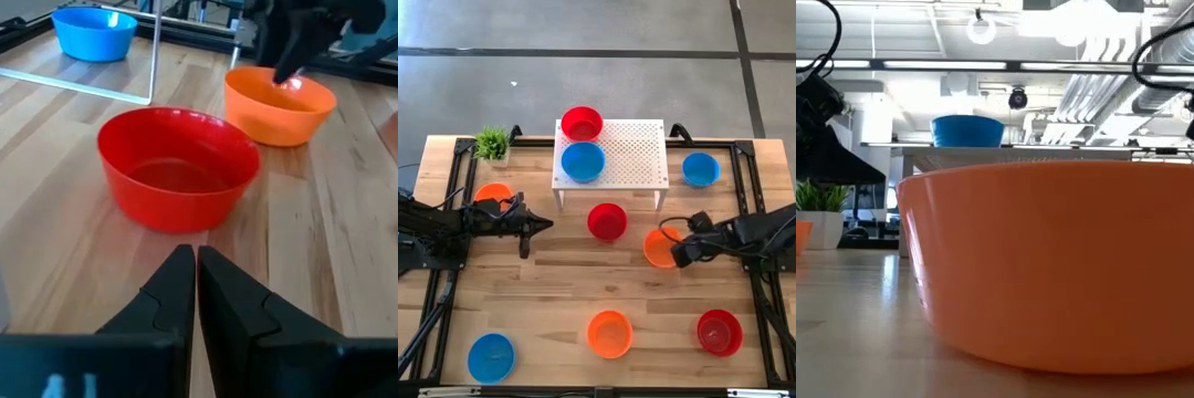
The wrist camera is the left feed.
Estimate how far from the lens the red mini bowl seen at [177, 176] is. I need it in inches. 12.2 inches
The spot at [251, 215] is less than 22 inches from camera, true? yes
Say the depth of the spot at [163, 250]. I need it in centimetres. 24.9 centimetres
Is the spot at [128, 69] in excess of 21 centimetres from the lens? yes
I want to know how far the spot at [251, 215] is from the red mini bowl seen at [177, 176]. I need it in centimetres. 7.1 centimetres
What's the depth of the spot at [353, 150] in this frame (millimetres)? 412 millimetres
